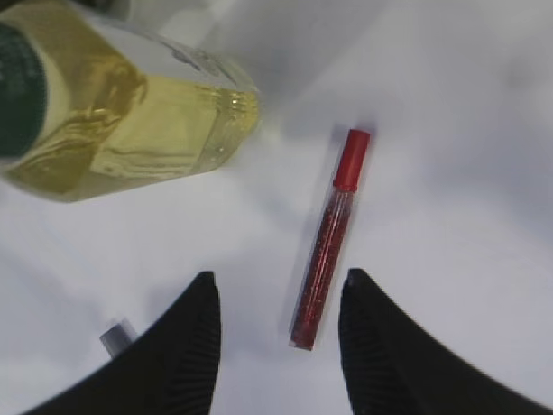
Prompt: What is the distance between the camera and the spot at pixel column 11, row 95? Give it in meters. Digits only.
Response: 0.116

Prompt: what is distance of the spot at pixel column 227, row 310 to the camera
Give it in meters. Digits only.
Response: 0.285

Prompt: whats closer to the camera the spot at pixel column 267, row 99 or the spot at pixel column 536, row 197
Response: spot at pixel column 536, row 197

Prompt: Judging from the image, how far is the spot at pixel column 11, row 95 from the spot at pixel column 386, row 160? Give it in meters. Digits only.
Response: 0.179

Prompt: From where this photo was taken, how far away is the spot at pixel column 294, row 74? Give it in meters. Digits only.
Response: 0.249

